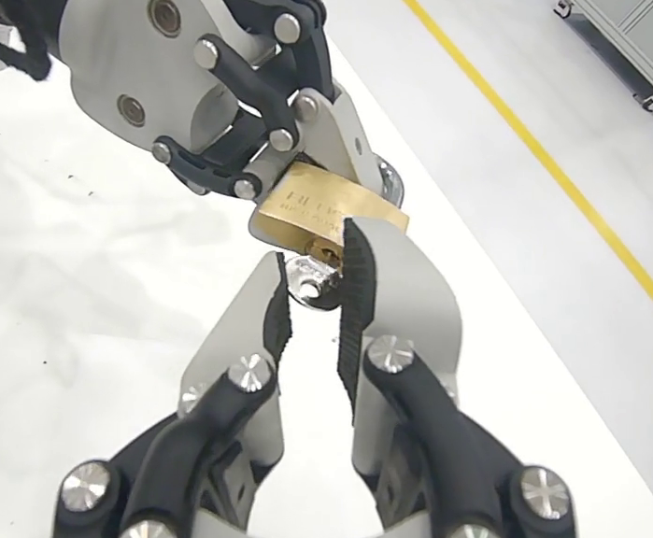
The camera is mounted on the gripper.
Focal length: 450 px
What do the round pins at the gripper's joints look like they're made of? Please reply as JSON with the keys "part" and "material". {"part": "round joint pins", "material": "metal"}
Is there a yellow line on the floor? Yes, a yellow line runs diagonally across the pale floor.
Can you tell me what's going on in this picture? Two robotic grippers meet over a white surface, one holding a brass-coloured padlock while the other has its jaws open around the key end of the lock.
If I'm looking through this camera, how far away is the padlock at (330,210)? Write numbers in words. One hundred fifty-eight millimetres
